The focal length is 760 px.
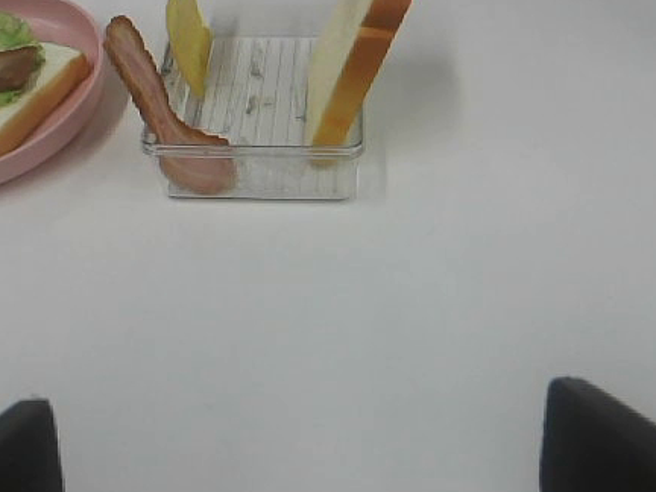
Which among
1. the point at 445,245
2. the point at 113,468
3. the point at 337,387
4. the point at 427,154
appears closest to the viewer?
the point at 113,468

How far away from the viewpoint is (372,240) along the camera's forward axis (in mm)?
457

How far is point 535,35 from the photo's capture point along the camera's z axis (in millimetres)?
583

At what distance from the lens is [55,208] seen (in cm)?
47.3

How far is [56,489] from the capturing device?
4.55 inches

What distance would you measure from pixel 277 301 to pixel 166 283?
0.066 meters

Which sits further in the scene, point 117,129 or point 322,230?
point 117,129

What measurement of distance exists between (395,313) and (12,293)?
0.220 m

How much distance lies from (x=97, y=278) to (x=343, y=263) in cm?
14.5

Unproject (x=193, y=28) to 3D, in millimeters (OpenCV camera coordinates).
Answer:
(-96, -156, 539)

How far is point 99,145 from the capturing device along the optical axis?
51.0cm

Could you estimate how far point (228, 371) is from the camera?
39.9 centimetres

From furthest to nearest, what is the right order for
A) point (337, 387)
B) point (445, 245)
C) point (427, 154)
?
point (427, 154)
point (445, 245)
point (337, 387)

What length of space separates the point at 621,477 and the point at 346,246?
0.358m

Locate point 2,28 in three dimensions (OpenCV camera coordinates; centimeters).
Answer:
(-23.6, -15.8, 54.3)

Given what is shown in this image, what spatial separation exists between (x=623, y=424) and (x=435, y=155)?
1.345ft

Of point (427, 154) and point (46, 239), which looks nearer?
point (46, 239)

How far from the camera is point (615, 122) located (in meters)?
0.521

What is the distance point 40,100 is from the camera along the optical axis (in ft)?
1.669

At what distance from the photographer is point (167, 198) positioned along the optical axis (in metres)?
0.479

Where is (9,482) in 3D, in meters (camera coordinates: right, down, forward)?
(-0.041, 0.031, 0.098)

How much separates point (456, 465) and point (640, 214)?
20.4 cm

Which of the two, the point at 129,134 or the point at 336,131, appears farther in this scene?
the point at 129,134
